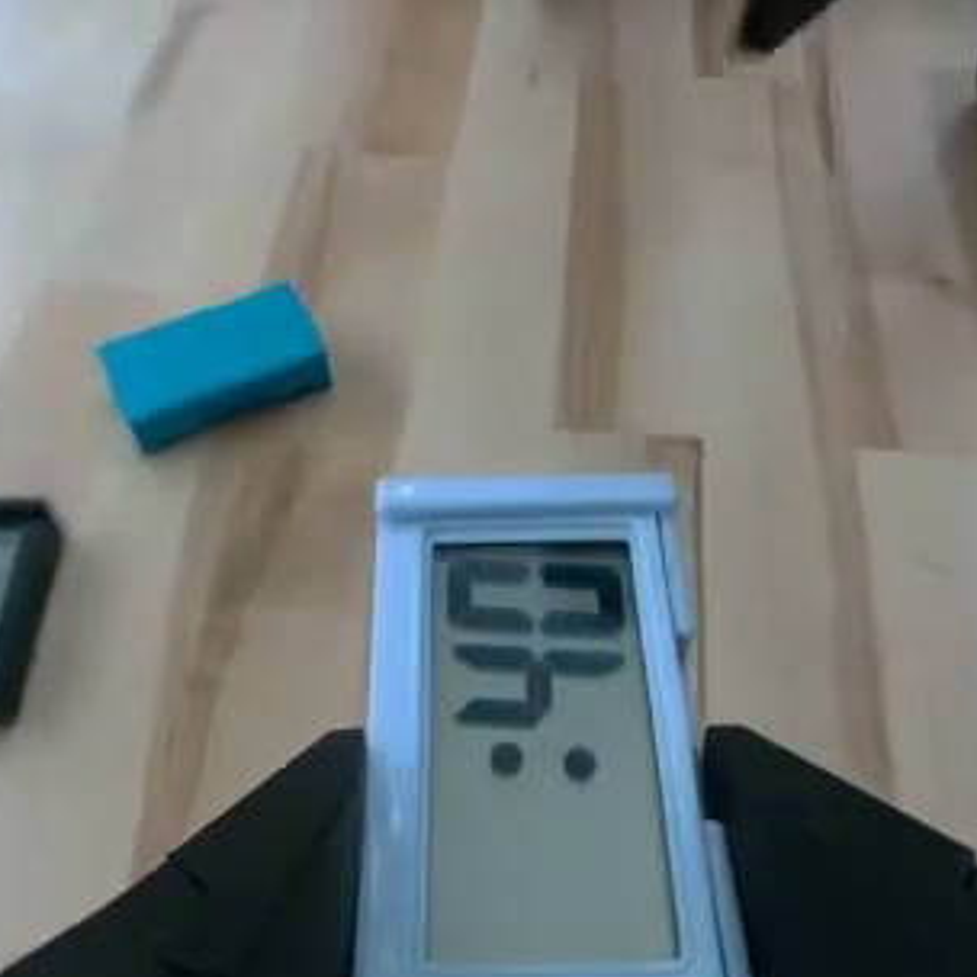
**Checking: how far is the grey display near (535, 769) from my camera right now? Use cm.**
10.2 cm

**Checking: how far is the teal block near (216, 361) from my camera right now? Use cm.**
30.6 cm

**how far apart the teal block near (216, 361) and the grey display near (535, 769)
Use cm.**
23.3 cm

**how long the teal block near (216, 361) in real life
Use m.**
0.063 m

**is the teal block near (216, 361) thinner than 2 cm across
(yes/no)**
No

